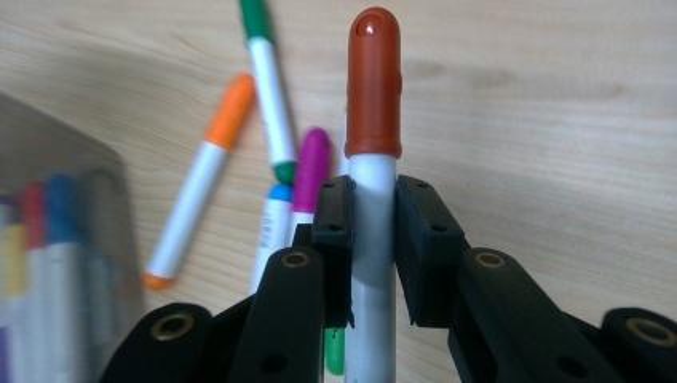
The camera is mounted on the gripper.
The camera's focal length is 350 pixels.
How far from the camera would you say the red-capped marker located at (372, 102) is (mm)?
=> 98 millimeters
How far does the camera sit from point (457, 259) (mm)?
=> 75 millimeters
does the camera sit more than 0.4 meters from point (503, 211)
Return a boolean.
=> false
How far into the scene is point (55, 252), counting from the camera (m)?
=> 0.184 meters
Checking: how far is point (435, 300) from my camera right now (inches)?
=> 3.1 inches
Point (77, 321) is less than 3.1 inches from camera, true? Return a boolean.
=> false
